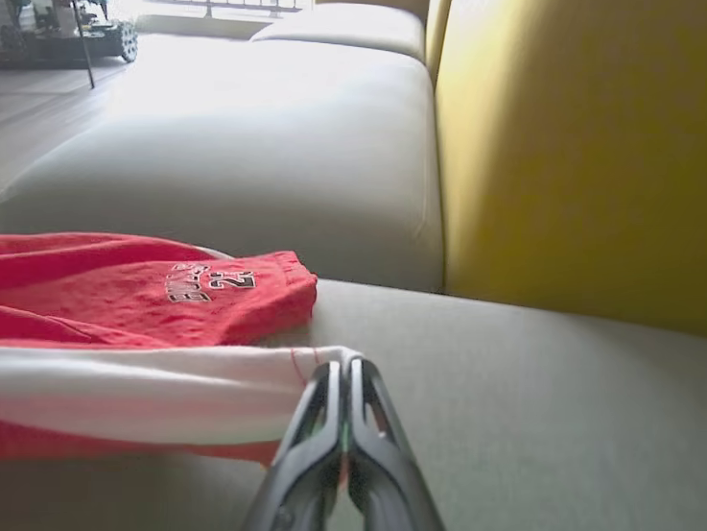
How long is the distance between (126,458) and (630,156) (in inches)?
15.69

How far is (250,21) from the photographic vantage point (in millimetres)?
3227

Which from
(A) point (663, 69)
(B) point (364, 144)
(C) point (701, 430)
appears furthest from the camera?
(B) point (364, 144)

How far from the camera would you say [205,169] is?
57.1cm

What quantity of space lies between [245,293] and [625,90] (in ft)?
1.02

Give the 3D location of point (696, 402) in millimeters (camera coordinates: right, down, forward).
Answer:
(218, 87, 300)

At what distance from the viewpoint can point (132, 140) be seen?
64.2cm

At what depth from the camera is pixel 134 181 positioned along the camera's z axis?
55.0 centimetres

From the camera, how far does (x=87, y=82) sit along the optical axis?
2.22 meters

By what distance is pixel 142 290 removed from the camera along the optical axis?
12.14 inches

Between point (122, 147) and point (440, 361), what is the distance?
0.53 metres

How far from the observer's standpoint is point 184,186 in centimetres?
54.3

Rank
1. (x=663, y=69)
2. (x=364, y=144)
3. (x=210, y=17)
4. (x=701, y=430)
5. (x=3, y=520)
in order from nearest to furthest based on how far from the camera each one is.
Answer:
(x=3, y=520) < (x=701, y=430) < (x=663, y=69) < (x=364, y=144) < (x=210, y=17)

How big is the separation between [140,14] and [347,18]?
226.6 cm

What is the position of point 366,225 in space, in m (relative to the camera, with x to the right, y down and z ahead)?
(0.016, -0.043, 0.521)

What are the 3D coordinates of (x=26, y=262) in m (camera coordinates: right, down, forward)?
(-0.212, -0.002, 0.300)

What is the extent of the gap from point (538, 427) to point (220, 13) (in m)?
3.63

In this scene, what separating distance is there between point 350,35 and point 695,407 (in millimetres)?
1379

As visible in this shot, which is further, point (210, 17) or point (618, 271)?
point (210, 17)

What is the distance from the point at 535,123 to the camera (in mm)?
391

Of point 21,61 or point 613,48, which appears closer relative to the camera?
point 613,48

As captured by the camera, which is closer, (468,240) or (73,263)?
(73,263)

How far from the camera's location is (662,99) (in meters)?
0.35
